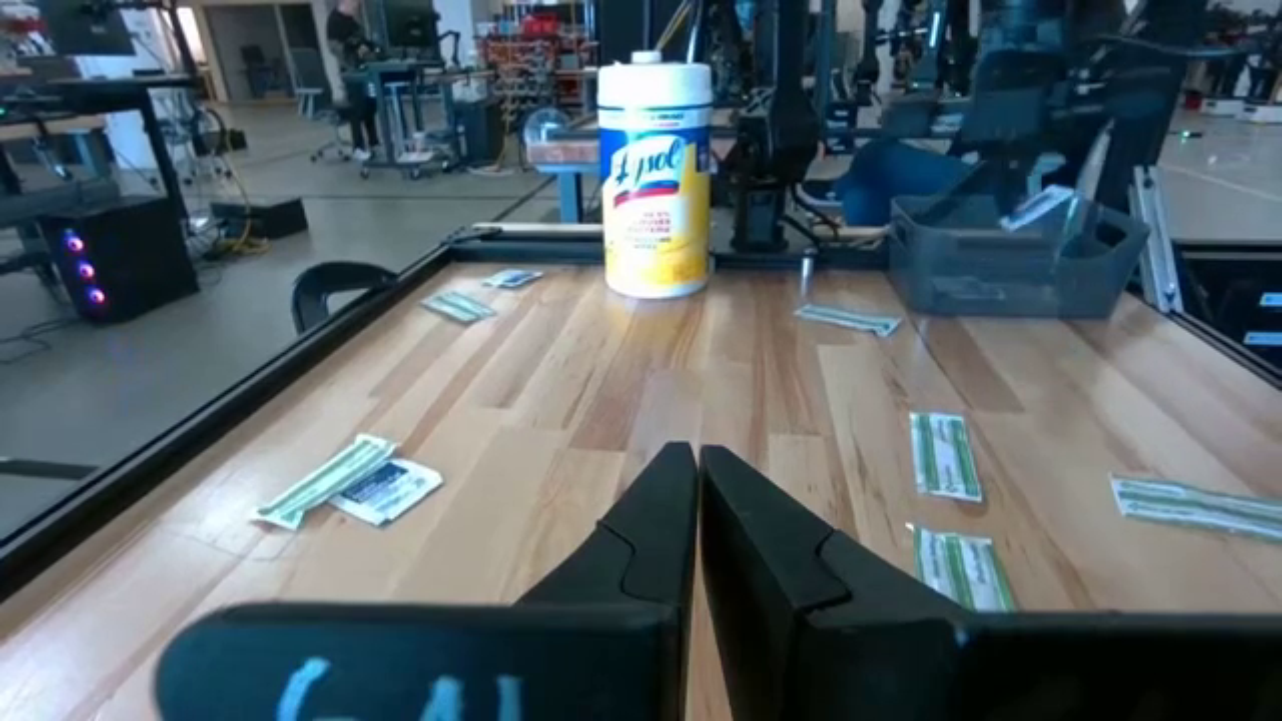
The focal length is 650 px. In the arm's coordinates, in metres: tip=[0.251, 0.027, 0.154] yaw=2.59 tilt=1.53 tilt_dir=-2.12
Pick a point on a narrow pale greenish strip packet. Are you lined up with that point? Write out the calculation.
Narrow pale greenish strip packet: pixel (958, 569)
Spot straight below the gripper: below the picture
Offset right in the picture ≈ 0.136 m
Offset up in the picture ≈ 0.159 m
Picture right, in the arm's axes = (cos(yaw), sin(yaw)) = (cos(2.59), sin(2.59)) = (-0.852, 0.524)
Picture up, in the arm's axes = (-sin(yaw), cos(yaw)) = (-0.524, -0.852)
Move = offset right × picture right + offset up × picture up = 0.136 × (-0.852, 0.524) + 0.159 × (-0.524, -0.852) = (-0.199, -0.064) m
Target = tip + move = (0.251, 0.027) + (-0.199, -0.064) = (0.052, -0.037) m
Distance to move = √((-0.199)² + (-0.064)²) = 0.209 m
Lined up (within 0.02 m)? 0.209 ≥ 0.02, so no
